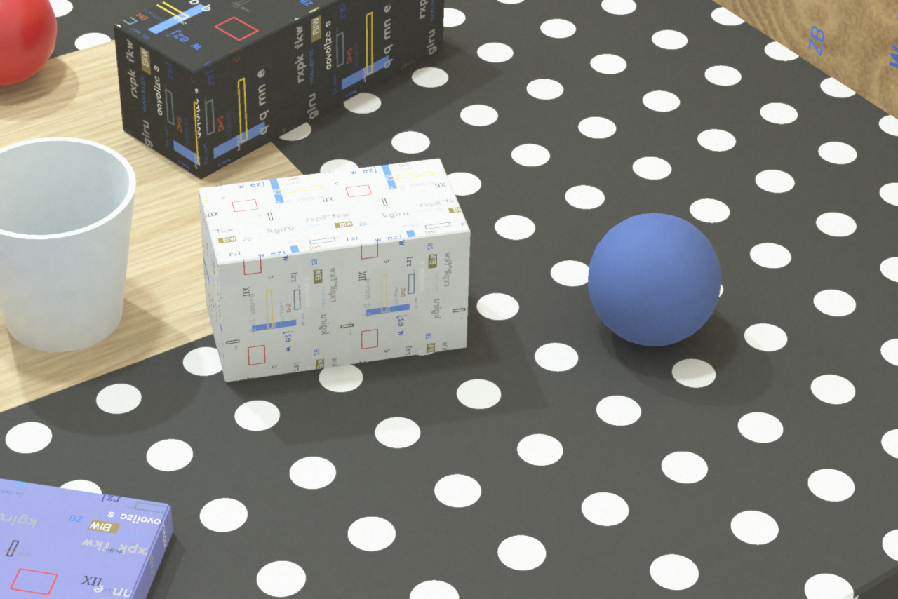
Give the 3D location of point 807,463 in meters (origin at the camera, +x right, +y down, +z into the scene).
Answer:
(0.171, 0.078, 1.003)

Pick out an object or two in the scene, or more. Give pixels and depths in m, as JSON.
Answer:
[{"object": "cup", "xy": [67, 268], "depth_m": 1.011}, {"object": "ball", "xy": [654, 279], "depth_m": 1.023}]

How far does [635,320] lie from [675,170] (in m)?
0.179

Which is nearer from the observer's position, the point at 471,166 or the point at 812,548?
the point at 812,548

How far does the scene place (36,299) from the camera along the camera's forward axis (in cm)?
102.5

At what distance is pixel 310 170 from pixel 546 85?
0.537 feet

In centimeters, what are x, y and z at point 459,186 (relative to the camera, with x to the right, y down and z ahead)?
(0.6, -6.3, 117.1)

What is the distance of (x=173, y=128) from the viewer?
3.821ft

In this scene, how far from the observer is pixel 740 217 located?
1.154 metres

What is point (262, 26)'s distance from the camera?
116.1 centimetres

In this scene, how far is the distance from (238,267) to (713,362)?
0.246 m

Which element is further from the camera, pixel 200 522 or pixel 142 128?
pixel 142 128

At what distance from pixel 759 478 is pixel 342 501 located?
19.7cm

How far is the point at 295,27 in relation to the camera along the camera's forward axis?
3.836 feet

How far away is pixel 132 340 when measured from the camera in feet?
3.483

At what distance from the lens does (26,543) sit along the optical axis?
0.927m

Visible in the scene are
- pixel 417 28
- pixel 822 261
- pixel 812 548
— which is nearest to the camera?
pixel 812 548

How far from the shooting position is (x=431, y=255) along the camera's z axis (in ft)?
3.343
